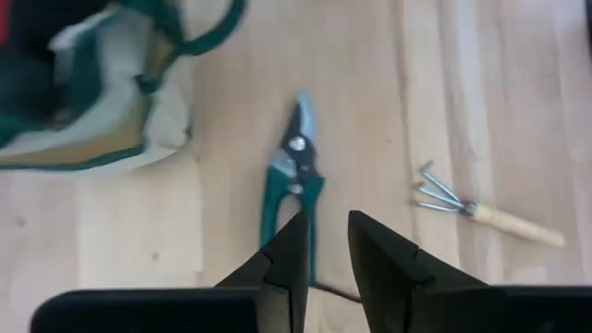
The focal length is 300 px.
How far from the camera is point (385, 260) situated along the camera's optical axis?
71mm

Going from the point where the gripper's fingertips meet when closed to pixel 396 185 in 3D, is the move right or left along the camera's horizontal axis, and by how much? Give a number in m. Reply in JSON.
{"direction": "right", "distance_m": 0.080}

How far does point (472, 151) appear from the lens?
0.960ft

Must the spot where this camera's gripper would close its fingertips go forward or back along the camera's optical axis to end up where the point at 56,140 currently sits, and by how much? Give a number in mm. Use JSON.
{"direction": "forward", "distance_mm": 22}

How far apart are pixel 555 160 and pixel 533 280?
0.126m

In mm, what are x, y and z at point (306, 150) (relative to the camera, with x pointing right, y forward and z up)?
(7, 254, 16)

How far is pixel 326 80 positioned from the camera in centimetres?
27.4

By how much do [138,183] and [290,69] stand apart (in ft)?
0.529

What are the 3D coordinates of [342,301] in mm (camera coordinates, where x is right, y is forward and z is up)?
(38, 257, -113)

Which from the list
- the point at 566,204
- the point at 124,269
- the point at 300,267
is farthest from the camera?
the point at 566,204

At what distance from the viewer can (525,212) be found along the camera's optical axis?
0.974ft

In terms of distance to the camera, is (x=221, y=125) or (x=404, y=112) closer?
(x=221, y=125)

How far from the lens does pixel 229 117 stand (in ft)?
0.841

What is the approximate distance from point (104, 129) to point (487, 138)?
12.63 inches

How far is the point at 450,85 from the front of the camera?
0.295 metres

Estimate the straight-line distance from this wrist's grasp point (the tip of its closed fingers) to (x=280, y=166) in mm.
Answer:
141

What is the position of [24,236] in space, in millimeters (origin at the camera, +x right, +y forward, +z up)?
(-207, 223, -50)

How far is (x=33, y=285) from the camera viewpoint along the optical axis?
0.725 ft

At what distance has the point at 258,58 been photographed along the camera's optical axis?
0.871ft

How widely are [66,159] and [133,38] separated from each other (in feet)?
0.216

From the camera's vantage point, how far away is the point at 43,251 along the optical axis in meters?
0.225

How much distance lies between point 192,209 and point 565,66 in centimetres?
41.0

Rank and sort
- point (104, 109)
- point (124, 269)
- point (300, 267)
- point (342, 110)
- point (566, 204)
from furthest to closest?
point (566, 204) > point (342, 110) > point (124, 269) > point (104, 109) > point (300, 267)

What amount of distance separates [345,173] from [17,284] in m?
0.267

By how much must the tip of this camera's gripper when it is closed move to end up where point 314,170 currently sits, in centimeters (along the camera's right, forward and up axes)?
(0.3, 14.7, 1.8)

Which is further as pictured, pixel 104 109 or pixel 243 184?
pixel 243 184

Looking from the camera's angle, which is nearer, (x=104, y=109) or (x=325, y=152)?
(x=104, y=109)
